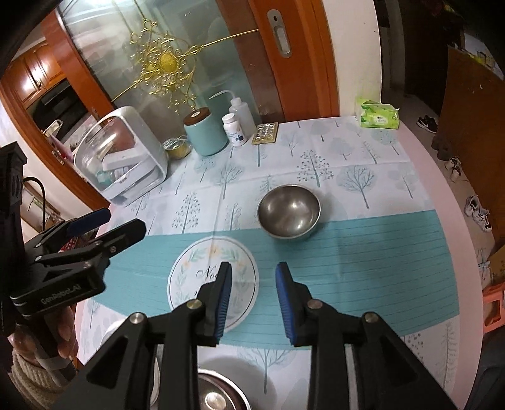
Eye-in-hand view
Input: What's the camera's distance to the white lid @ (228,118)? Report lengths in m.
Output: The distance between the lens and the white lid @ (228,118) is 0.490 m.
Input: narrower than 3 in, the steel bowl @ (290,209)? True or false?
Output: false
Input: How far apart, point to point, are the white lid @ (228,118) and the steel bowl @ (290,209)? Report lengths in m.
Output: The distance separating the white lid @ (228,118) and the steel bowl @ (290,209) is roughly 0.329 m.
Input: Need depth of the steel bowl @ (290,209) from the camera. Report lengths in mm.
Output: The camera sees the steel bowl @ (290,209) at a depth of 347 mm.
